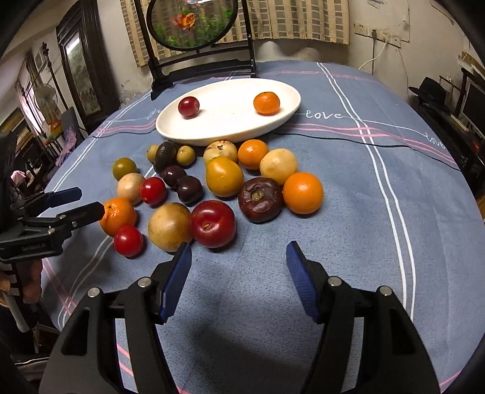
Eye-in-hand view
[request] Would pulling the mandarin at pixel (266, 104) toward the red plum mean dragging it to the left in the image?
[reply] yes
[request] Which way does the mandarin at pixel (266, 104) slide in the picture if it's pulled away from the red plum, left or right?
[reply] right
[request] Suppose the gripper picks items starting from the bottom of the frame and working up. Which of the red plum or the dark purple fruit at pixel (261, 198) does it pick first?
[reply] the dark purple fruit
